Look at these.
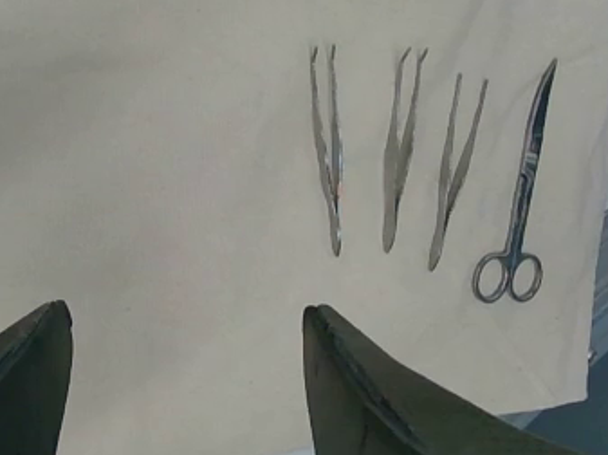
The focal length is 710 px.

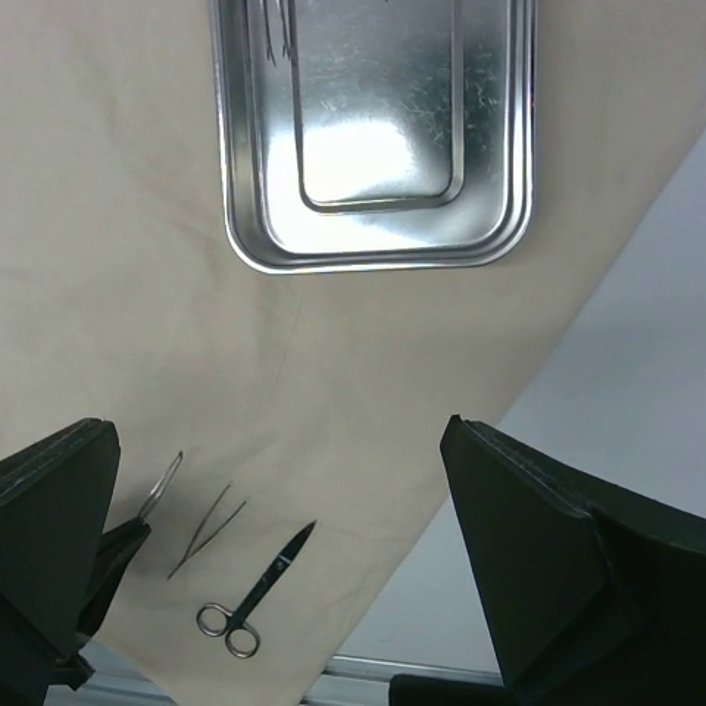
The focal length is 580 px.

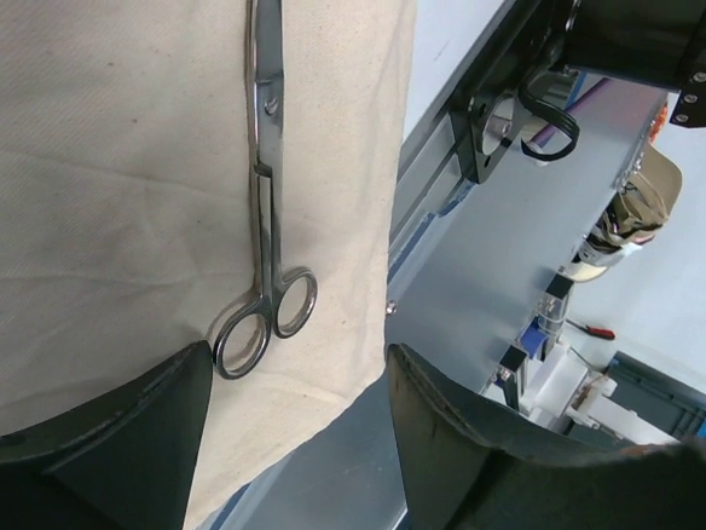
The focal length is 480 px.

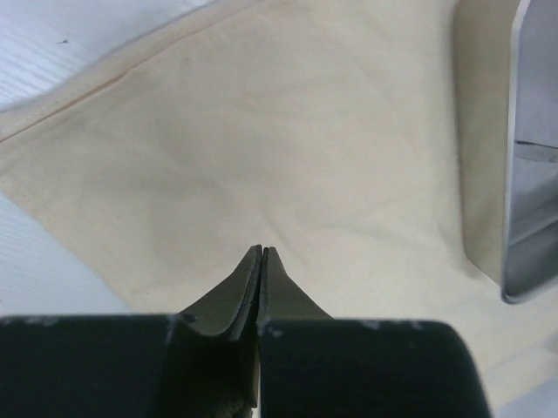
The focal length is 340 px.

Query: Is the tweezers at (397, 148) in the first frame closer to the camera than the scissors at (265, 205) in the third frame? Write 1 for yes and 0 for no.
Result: 0
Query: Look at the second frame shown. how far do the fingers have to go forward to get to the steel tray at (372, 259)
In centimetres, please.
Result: approximately 17.8 cm
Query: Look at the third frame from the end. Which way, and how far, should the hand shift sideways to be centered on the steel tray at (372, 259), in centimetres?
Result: right: 5.7 cm
